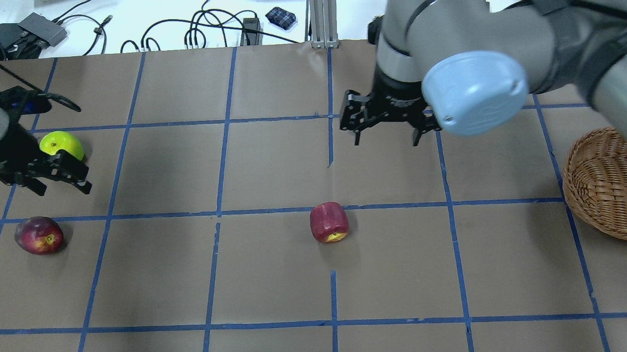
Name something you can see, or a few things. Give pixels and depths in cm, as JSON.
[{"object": "dark red apple", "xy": [39, 235], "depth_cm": 82.0}, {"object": "aluminium frame post", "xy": [320, 15], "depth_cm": 98.0}, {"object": "black cable bundle", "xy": [216, 21], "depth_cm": 122.5}, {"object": "grey box device", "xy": [28, 39], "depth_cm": 122.8}, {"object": "dark checkered pouch", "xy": [285, 20], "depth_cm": 120.5}, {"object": "black power brick", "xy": [252, 33], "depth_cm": 117.7}]
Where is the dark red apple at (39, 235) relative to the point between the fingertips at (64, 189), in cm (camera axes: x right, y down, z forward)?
-8.5, 8.7, 5.8
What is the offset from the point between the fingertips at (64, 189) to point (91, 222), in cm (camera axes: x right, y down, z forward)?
-2.6, 6.3, 13.9
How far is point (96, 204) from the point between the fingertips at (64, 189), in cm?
15.9
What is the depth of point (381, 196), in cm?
89.0
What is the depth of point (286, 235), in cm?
86.4
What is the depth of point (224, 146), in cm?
96.2
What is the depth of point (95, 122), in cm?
101.7
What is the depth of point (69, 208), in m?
0.918
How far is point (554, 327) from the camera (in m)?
0.765
